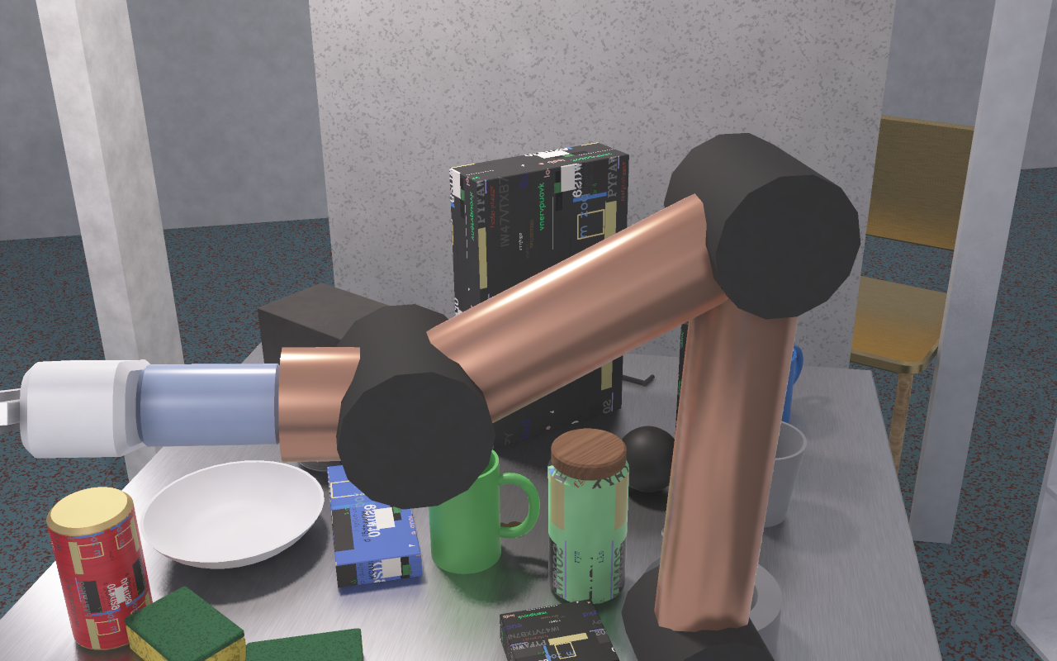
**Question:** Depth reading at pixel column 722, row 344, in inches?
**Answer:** 24.6 inches.

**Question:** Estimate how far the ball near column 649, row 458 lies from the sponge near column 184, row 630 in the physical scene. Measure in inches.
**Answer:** 17.9 inches.

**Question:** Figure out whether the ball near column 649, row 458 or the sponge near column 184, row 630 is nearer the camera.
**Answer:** The sponge.

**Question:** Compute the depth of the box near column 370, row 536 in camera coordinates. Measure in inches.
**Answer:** 38.9 inches.

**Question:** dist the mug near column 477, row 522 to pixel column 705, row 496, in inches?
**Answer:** 13.3 inches.

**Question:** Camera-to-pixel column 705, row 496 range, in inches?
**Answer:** 26.2 inches.

